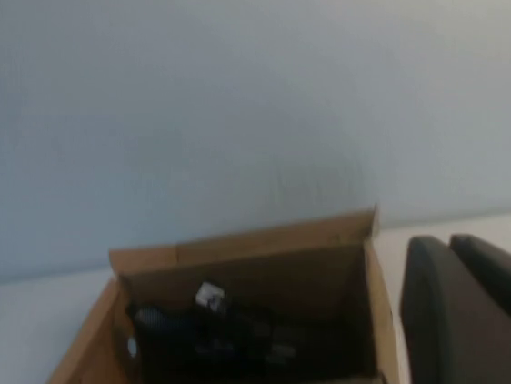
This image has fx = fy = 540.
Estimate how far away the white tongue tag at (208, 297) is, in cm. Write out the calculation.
Physical size ≈ 2.5 cm
Opposite edges: (204, 306), (215, 285)
Size in pixels = √((215 − 204)² + (306 − 285)²) = 24 px
Depth = focal length × physical size / size in pixels = 540 × 2.5 / 24 = 56.2 cm
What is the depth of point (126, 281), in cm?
63.4
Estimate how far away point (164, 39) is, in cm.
65.2
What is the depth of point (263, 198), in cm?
74.4
